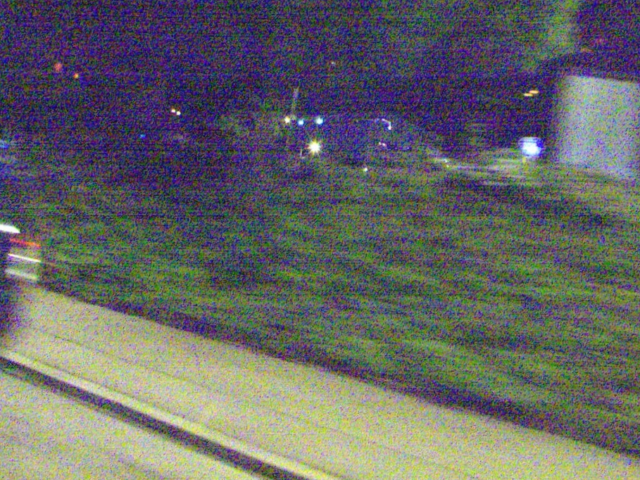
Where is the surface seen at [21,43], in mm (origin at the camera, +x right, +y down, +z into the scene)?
(-6731, -4277, 15897)

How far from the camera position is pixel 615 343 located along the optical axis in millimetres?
7069

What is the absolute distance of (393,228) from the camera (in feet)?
35.4

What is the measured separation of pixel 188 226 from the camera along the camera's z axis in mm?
11313

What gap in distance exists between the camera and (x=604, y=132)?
12111 mm

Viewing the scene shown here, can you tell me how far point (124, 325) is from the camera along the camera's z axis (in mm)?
8773

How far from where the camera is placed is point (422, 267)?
921cm

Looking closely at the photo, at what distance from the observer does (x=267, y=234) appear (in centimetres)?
1072

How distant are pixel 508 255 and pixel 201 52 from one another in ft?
20.3

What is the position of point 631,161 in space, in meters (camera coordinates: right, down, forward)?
(5.50, -1.33, 12.03)

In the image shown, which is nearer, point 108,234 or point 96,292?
point 96,292

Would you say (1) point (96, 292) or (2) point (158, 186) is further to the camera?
(2) point (158, 186)

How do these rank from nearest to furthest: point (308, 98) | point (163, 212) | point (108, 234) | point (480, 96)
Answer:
point (108, 234), point (163, 212), point (480, 96), point (308, 98)

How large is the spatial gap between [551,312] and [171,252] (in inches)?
221

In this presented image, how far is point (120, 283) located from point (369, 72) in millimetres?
5612

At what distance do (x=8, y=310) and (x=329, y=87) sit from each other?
820 centimetres

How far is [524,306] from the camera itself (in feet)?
26.8

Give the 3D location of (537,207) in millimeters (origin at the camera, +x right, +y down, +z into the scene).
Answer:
(3279, -469, 10308)

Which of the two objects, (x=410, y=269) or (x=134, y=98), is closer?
(x=410, y=269)

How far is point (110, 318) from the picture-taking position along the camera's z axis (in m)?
9.15

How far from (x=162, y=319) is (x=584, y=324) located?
202 inches

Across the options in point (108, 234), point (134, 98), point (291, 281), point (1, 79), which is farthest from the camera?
point (134, 98)

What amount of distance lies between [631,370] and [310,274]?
14.8 ft
